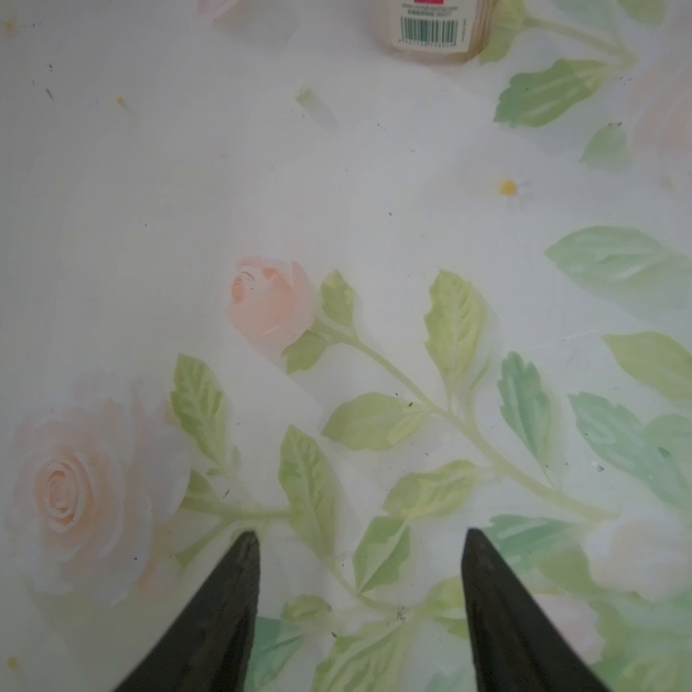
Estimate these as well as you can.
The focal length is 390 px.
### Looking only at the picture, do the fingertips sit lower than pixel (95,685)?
no

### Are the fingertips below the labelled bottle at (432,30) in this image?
yes

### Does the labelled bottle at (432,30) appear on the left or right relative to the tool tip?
right

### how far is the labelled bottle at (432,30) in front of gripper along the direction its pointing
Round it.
approximately 16 cm

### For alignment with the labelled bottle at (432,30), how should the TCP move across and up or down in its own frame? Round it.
right by 3 cm, up by 12 cm

